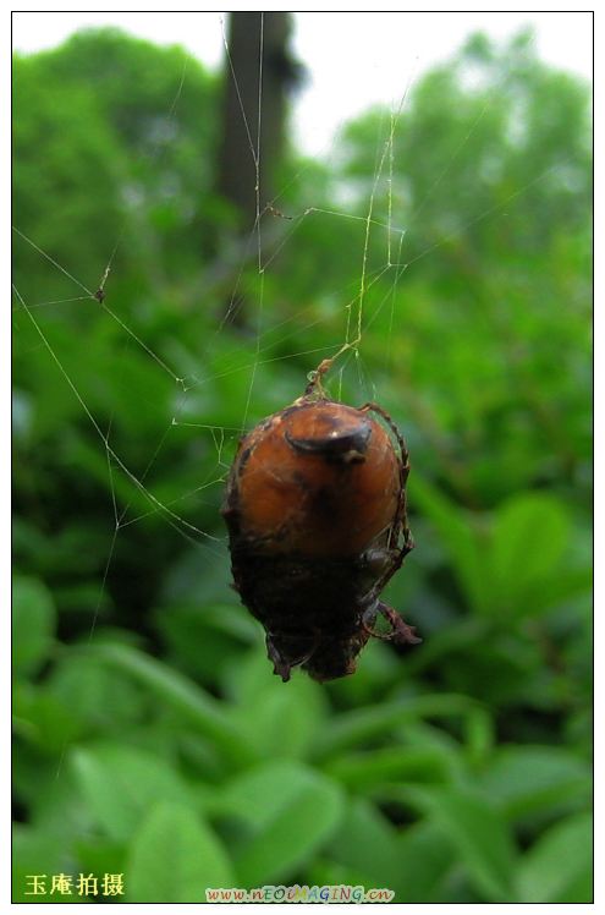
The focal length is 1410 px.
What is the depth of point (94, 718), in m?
0.374
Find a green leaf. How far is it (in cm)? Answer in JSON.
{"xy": [181, 699], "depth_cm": 35.2}
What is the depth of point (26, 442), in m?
0.439
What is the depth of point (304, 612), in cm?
22.3
